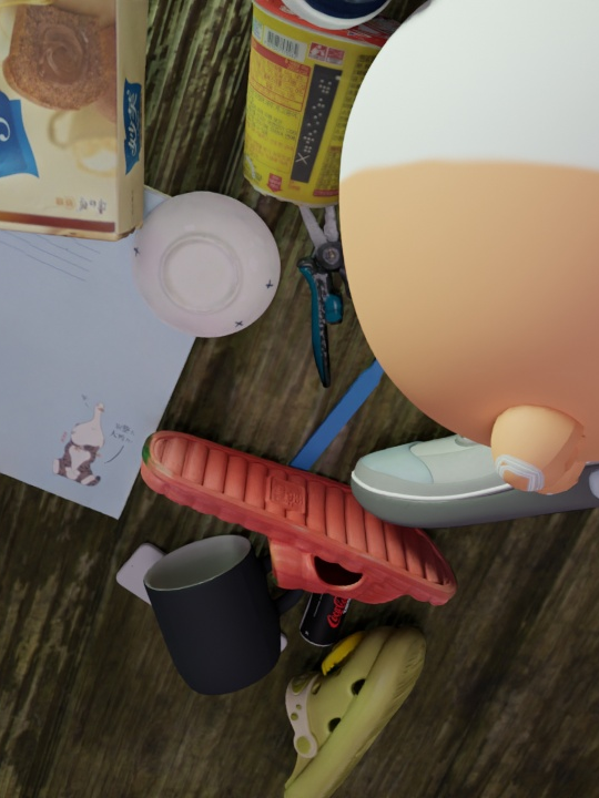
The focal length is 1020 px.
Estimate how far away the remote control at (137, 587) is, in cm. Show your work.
Edge pixels: (135, 549), (281, 652)
Actual size parallel to the image plane ≈ 14.5 cm
Size in pixels = √((281 − 135)² + (652 − 549)²) = 179 px
Depth = focal length × actual size / size in pixels = 1020 × 14.5 / 179 = 82.6 cm
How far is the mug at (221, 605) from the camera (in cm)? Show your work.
Edge pixels: (189, 543), (244, 688)
Actual size parallel to the image plane ≈ 12.0 cm
Size in pixels = √((244 − 189)² + (688 − 543)²) = 155 px
Depth = focal length × actual size / size in pixels = 1020 × 12.0 / 155 = 79.0 cm
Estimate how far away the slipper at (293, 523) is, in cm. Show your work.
Edge pixels: (141, 477), (454, 577)
Actual size parallel to the image plane ≈ 24.0 cm
Size in pixels = √((454 − 141)² + (577 − 477)²) = 329 px
Depth = focal length × actual size / size in pixels = 1020 × 24.0 / 329 = 74.4 cm
